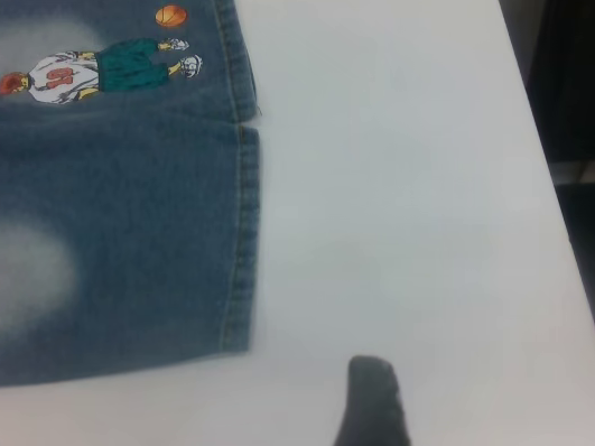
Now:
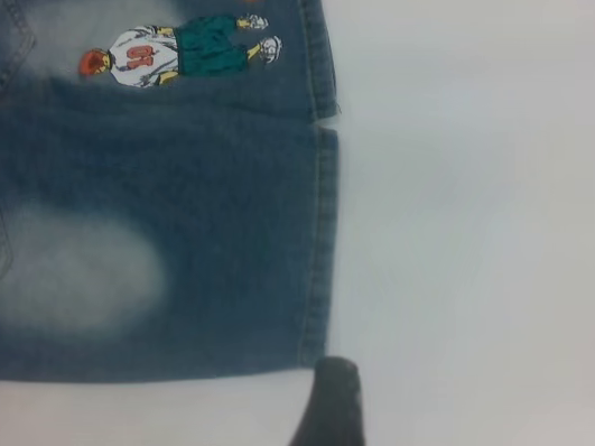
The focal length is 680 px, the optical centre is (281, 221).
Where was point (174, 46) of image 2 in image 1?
[94, 67]
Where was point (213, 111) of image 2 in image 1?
[133, 118]
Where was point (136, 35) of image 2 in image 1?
[56, 60]
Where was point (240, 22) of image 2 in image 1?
[161, 45]
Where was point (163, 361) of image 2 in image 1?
[71, 358]
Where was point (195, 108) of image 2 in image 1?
[114, 116]
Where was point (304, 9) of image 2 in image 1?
[223, 32]
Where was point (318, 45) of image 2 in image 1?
[238, 60]
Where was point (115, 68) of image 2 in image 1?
[34, 89]
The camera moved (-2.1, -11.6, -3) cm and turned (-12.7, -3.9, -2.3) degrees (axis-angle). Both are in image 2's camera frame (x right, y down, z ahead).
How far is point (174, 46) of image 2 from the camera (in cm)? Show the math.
Same point in image 1: (94, 67)
Lens distortion: small
With the camera's turn undone = (94, 67) rotated by (12.7, 3.9, 2.3) degrees = (140, -106)
Parallax in y = -106 - 46 = -152 px
Pixels from centre = -106 - 221 = -327 px
Depth = (focal length * move down - pixels from centre * move ahead) / parallax = (680 * (-11.6) - (-327) * (-3)) / (-152) = (-7888 - 981) / (-152) = -8869 / (-152) = 58.3 cm
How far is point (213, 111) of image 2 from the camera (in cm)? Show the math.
Same point in image 1: (133, 118)
Lens distortion: small
With the camera's turn undone = (133, 118) rotated by (12.7, 3.9, 2.3) degrees = (181, -47)
Parallax in y = -47 - 111 = -158 px
Pixels from centre = -47 - 221 = -268 px
Depth = (focal length * move down - pixels from centre * move ahead) / parallax = (680 * (-11.6) - (-268) * (-3)) / (-158) = (-7888 - 804) / (-158) = -8692 / (-158) = 55.0 cm
